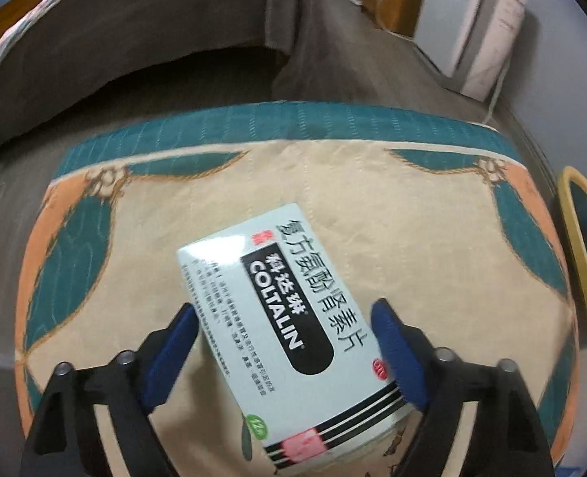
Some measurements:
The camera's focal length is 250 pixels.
measured depth of the spot at 486,327 ... 5 in.
depth of the pale green medicine box located at 282,328 ... 4 in.
the patterned rug located at 368,222/the spot at 230,235 farther from lens ... The patterned rug located at 368,222.
farther from viewpoint the spot at 402,382 vs the spot at 409,135 ... The spot at 409,135.
the spot at 361,162 z distance from camera ... 6 in.
the spot at 362,163 depth ... 6 in.
distance the pale green medicine box located at 282,328 to the spot at 387,62 ... 39 in.
the spot at 387,62 depth from viewpoint ... 28 in.
